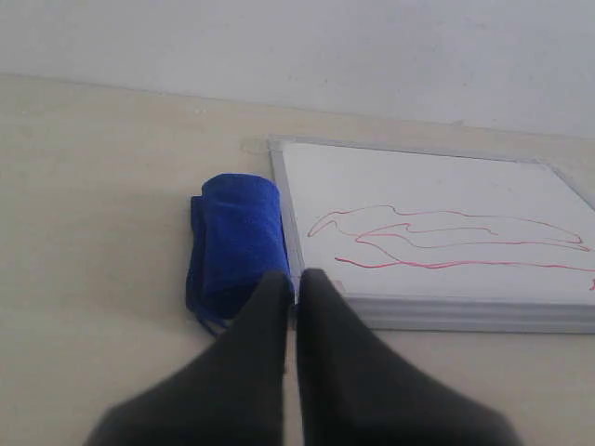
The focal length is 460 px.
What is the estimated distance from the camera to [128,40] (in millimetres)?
608

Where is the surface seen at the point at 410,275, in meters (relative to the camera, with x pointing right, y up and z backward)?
(0.101, -0.064, -0.403)

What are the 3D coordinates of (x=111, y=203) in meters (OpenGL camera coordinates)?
(-0.174, -0.002, -0.434)

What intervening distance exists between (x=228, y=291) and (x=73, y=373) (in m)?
0.11

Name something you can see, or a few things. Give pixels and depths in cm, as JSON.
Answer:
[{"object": "blue cloth", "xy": [237, 237], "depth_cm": 35.7}, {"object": "whiteboard", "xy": [438, 185], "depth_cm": 54.7}]

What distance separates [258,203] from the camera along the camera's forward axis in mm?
396

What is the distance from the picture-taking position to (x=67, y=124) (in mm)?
552

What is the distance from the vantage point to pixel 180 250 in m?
0.39

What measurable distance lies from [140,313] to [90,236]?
101 mm

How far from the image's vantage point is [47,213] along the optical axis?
0.41 meters

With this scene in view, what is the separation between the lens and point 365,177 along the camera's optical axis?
1.765 ft

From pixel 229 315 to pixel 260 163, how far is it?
238mm

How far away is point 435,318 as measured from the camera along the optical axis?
36.4 cm

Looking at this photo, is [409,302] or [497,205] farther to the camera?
[497,205]

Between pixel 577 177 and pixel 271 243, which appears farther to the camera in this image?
pixel 577 177

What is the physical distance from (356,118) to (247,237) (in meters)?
0.38

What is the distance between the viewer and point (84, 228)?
0.40 metres

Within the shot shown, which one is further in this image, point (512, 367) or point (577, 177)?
point (577, 177)
